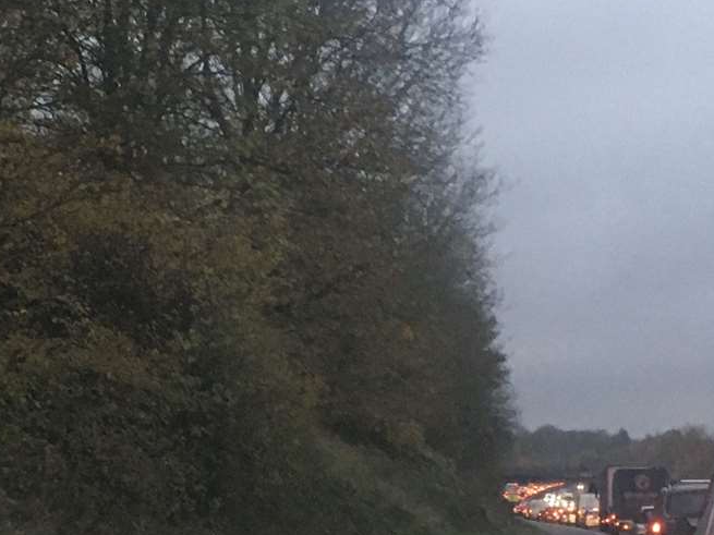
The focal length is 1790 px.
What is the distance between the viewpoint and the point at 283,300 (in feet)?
87.9

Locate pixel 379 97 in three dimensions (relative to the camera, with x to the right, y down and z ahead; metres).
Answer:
(0.35, -2.52, 26.62)

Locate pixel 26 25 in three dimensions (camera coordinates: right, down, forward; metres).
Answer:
(-3.76, -2.77, 20.79)

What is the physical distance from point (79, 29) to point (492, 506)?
38.8 meters

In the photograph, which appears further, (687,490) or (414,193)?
(414,193)

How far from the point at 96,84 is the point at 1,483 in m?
6.52

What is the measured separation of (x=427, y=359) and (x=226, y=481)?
1735 cm

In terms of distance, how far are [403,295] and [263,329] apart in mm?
9595

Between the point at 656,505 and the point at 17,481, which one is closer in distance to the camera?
the point at 17,481

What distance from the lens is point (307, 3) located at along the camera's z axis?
22.1m

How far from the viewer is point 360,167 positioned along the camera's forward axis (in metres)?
26.0

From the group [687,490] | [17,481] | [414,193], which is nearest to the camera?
[17,481]

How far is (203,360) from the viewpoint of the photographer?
22.0 m

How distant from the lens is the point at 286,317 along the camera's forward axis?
28841mm

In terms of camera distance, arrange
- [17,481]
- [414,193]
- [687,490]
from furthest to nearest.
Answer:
[414,193], [687,490], [17,481]

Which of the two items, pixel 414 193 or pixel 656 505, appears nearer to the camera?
pixel 656 505

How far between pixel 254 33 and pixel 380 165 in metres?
5.54

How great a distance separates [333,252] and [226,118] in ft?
11.5

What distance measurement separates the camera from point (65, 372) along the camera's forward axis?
19.7 m

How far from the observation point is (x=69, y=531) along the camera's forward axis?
713 inches

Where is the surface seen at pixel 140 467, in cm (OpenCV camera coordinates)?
(-235, 218, 1980)

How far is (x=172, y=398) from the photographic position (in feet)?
70.0

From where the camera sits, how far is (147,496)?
1980 cm
